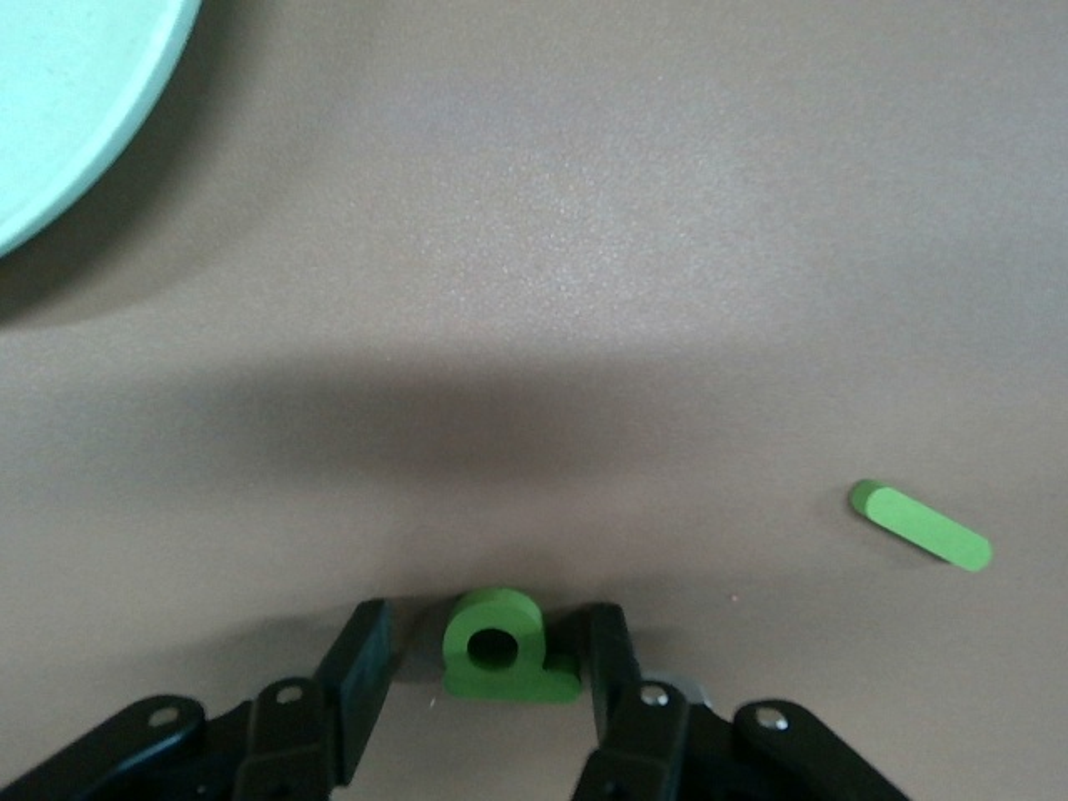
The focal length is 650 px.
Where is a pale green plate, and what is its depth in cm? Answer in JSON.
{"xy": [67, 100], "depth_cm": 13.1}
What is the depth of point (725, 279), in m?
0.146
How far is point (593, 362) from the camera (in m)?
0.148
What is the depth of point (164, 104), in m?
0.140
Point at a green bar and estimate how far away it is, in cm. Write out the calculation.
Position in the image: (918, 526)
Edges: (851, 489), (990, 562)
Size in pixels = √((990 − 851)² + (562 − 489)²) = 157 px
True size ≈ 3.5 cm
Depth = focal length × true size ÷ size in pixels = 650 × 3.5 ÷ 157 = 14.5 cm
